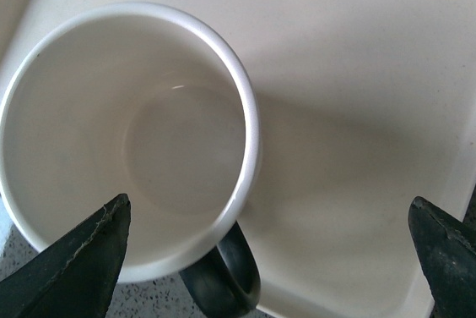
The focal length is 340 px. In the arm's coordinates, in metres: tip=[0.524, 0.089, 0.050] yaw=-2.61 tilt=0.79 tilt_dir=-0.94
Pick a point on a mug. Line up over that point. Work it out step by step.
Mug: pixel (166, 88)
Going straight down, the gripper lands at: (271, 212)
Offset right in the image ~ -0.060 m
Offset up in the image ~ 0.069 m
Image right, in the arm's axes = (cos(yaw), sin(yaw)) = (cos(-2.61), sin(-2.61)) = (-0.862, -0.507)
Image up, in the arm's axes = (-sin(yaw), cos(yaw)) = (0.507, -0.862)
Move = offset right * image right + offset up * image up = -0.060 * (-0.862, -0.507) + 0.069 * (0.507, -0.862) = (0.087, -0.029) m
Target = tip + move = (0.524, 0.089) + (0.087, -0.029) = (0.611, 0.060) m
Length of the move = sqrt(0.087**2 + (-0.029)**2) = 0.092 m
Lined up to begin with (within 0.02 m)? 0.092 >= 0.02, so no
